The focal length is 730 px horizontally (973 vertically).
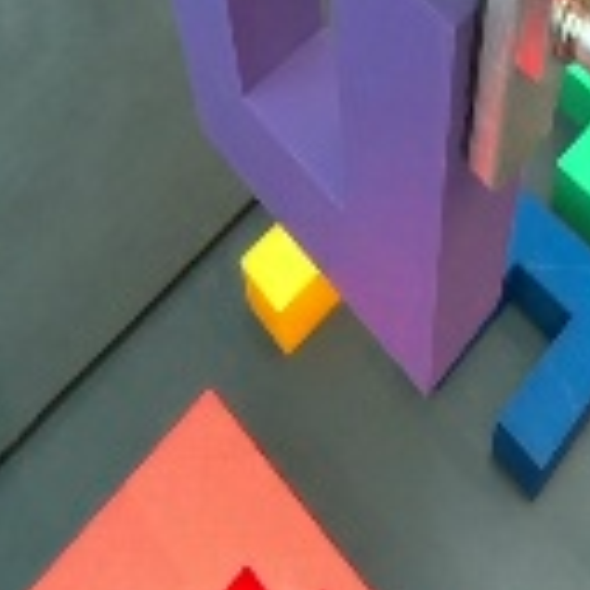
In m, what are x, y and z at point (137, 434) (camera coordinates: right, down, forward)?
(-0.087, 0.058, 0.428)

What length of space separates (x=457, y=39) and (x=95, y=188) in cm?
34.6

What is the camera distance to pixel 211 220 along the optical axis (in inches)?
18.44

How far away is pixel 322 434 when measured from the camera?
1.350 feet

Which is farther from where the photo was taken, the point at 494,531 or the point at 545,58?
the point at 494,531

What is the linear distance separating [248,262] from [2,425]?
0.15 metres

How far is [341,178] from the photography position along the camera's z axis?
0.643 feet

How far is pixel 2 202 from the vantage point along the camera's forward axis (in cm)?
41.7

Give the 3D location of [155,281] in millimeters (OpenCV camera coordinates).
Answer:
(-83, -7, 455)

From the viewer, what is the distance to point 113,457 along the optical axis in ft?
1.39

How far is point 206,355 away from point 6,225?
4.78 inches

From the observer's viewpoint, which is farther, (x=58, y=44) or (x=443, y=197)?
(x=58, y=44)

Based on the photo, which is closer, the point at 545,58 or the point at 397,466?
the point at 545,58

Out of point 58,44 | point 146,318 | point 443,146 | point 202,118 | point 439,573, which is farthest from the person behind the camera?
point 146,318

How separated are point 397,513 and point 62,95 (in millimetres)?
255

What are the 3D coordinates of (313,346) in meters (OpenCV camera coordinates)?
(0.012, 0.022, 0.436)

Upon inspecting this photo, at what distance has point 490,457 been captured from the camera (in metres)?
0.39

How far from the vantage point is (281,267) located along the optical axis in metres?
0.42

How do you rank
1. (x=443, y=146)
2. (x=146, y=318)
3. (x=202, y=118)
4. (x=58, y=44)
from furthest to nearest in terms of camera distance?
(x=146, y=318)
(x=58, y=44)
(x=202, y=118)
(x=443, y=146)

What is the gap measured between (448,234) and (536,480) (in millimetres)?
235

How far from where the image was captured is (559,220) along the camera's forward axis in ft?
1.48

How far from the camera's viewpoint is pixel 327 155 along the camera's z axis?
0.20 metres

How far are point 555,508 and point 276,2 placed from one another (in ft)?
0.87
